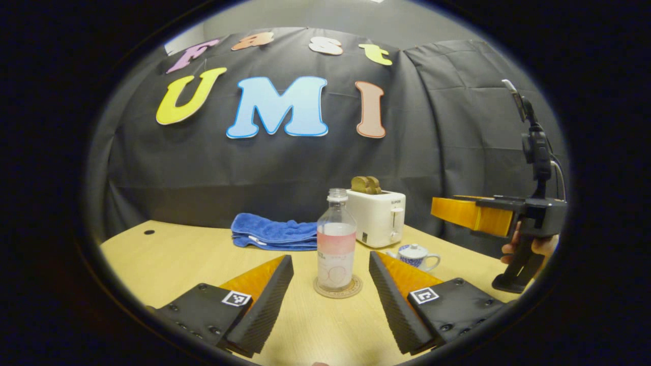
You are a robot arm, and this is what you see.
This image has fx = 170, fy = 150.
Looking at this photo, what's the depth of the point at <280, 231>?
Options: 48 centimeters | 155 centimeters | 87 centimeters | 277 centimeters
48 centimeters

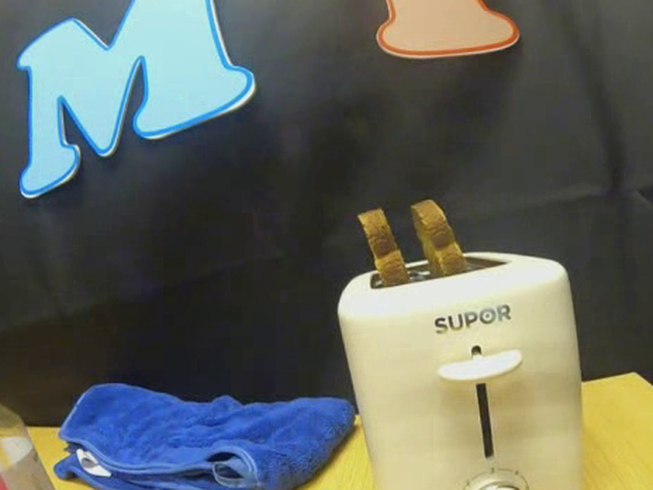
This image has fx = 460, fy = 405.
Looking at this photo, what's the depth of the point at <455, 26>?
Options: 43 centimeters | 28 centimeters
43 centimeters

